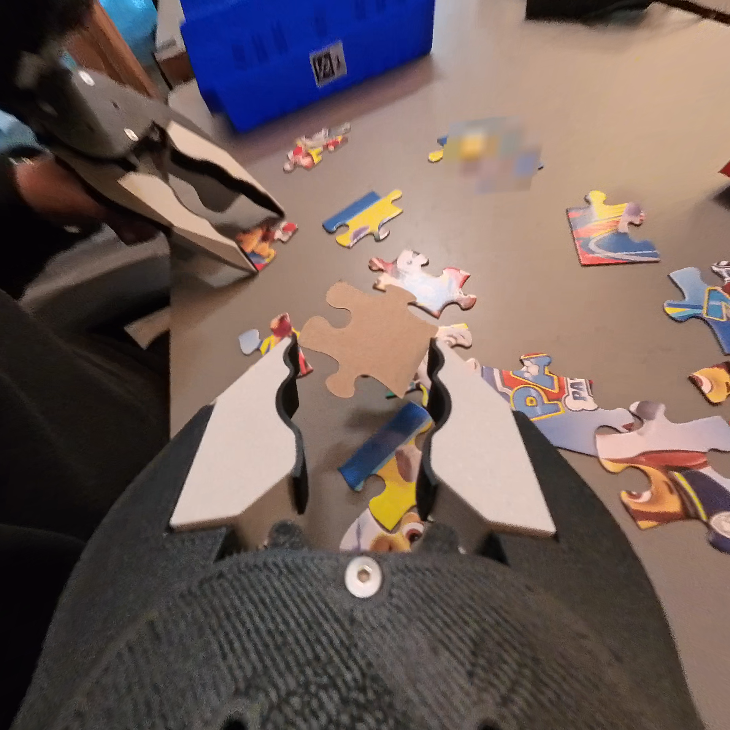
How far does the camera sit from pixel x=665, y=312?
A) 182mm B) 93mm C) 48mm
A
How far does the camera sit from the bin near x=308, y=51?
A) 344mm B) 159mm C) 73mm D) 34mm
A
How far does the camera sit from pixel x=61, y=502?
A) 91mm B) 154mm
B
How far does the camera sit from pixel x=459, y=269?
A) 481mm B) 227mm
B
How far does the camera sit from pixel x=291, y=399?
A) 10mm B) 22mm C) 106mm D) 48mm
C
How far does the camera sit from pixel x=2, y=121?
A) 2992mm B) 1479mm C) 6056mm D) 12257mm
A
